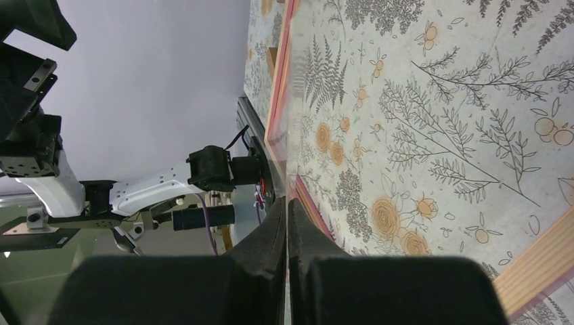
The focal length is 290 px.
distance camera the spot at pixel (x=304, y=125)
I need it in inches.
17.4 inches
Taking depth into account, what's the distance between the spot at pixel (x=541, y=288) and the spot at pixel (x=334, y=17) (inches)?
12.5 inches
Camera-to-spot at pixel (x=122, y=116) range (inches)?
30.8 inches
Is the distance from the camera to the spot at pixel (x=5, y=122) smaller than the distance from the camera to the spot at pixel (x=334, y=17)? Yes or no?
Yes
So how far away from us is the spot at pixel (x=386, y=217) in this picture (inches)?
11.0 inches
